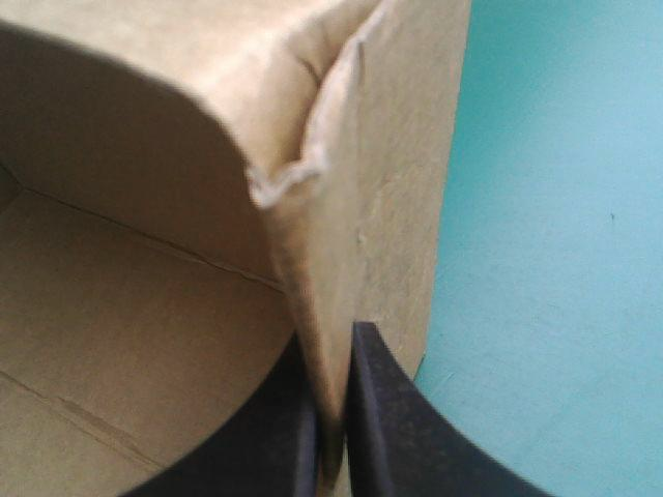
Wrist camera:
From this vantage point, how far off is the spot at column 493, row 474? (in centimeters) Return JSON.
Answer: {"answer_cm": 6.4}
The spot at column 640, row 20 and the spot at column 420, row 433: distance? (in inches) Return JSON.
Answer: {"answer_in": 15.8}
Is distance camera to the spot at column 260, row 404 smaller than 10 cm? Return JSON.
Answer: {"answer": true}
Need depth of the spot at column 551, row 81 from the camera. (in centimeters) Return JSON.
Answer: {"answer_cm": 34.4}
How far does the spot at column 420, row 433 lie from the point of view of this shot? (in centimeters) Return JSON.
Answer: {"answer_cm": 7.5}
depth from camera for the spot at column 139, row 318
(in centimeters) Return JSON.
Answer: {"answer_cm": 22.8}
